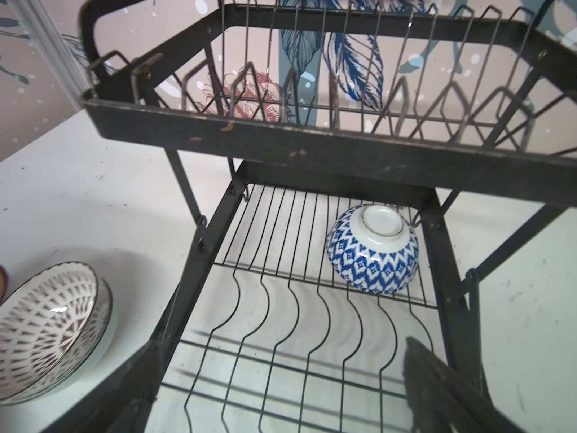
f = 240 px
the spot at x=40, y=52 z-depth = 21.7 inches.
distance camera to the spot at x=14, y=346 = 9.2 inches.
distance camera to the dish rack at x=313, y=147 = 3.9 inches.
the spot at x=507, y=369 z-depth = 10.5 inches.
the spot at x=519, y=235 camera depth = 7.0 inches.
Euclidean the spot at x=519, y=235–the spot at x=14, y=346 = 17.8 inches.
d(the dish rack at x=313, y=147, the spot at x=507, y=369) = 13.0 inches.
